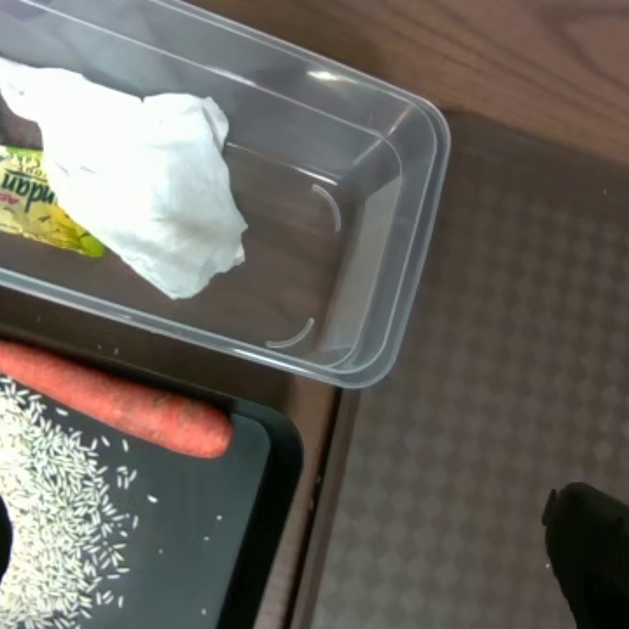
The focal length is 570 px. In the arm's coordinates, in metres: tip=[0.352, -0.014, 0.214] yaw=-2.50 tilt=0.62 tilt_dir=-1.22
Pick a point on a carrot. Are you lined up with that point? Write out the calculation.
Carrot: pixel (165, 418)
Going straight down, the gripper lands at: (200, 431)
Offset right in the image ≈ -0.019 m
Offset up in the image ≈ 0.007 m
Image right, in the arm's axes = (cos(yaw), sin(yaw)) = (cos(-2.50), sin(-2.50)) = (-0.801, -0.598)
Image up, in the arm's axes = (-sin(yaw), cos(yaw)) = (0.598, -0.801)
Move = offset right × image right + offset up × image up = -0.019 × (-0.801, -0.598) + 0.007 × (0.598, -0.801) = (0.019, 0.006) m
Goal = tip + move = (0.352, -0.014) + (0.019, 0.006) = (0.371, -0.008) m
Length of the move = √(0.019² + 0.006²) = 0.01992 m
Lined up (within 0.02 m)? 0.01992 < 0.02, so yes
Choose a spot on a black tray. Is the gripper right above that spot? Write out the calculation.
Black tray: pixel (215, 518)
Going straight down, the gripper lands at: (200, 431)
Offset right in the image ≈ 0.010 m
Offset up in the image ≈ -0.048 m
Image right, in the arm's axes = (cos(yaw), sin(yaw)) = (cos(-2.50), sin(-2.50)) = (-0.801, -0.598)
Image up, in the arm's axes = (-sin(yaw), cos(yaw)) = (0.598, -0.801)
Move = offset right × image right + offset up × image up = 0.010 × (-0.801, -0.598) + (-0.048) × (0.598, -0.801) = (-0.037, 0.032) m
Goal = tip + move = (0.352, -0.014) + (-0.037, 0.032) = (0.315, 0.018) m
Length of the move = √((-0.037)² + 0.032²) = 0.049 m
Lined up (within 0.02 m)? 0.049 ≥ 0.02, so no
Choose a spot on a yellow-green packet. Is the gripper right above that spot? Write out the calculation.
Yellow-green packet: pixel (6, 200)
Going straight down, the gripper lands at: (200, 431)
Offset right in the image ≈ -0.102 m
Offset up in the image ≈ 0.116 m
Image right, in the arm's axes = (cos(yaw), sin(yaw)) = (cos(-2.50), sin(-2.50)) = (-0.801, -0.598)
Image up, in the arm's axes = (-sin(yaw), cos(yaw)) = (0.598, -0.801)
Move = offset right × image right + offset up × image up = -0.102 × (-0.801, -0.598) + 0.116 × (0.598, -0.801) = (0.151, -0.032) m
Goal = tip + move = (0.352, -0.014) + (0.151, -0.032) = (0.503, -0.046) m
Length of the move = √(0.151² + (-0.032)²) = 0.154 m
Lined up (within 0.02 m)? 0.154 ≥ 0.02, so no
